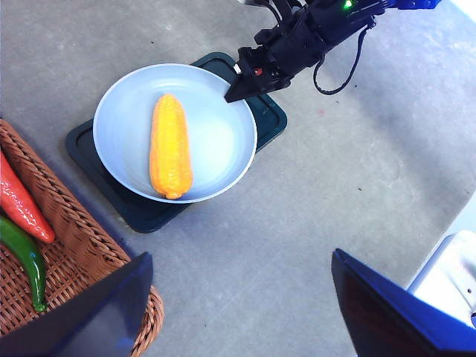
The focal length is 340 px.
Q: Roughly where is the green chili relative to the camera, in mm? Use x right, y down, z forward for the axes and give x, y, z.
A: (-212, 80, 331)
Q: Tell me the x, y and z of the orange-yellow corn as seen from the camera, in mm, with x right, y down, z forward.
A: (-87, -39, 396)
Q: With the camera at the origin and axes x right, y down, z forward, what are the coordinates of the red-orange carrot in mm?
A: (-222, 22, 342)
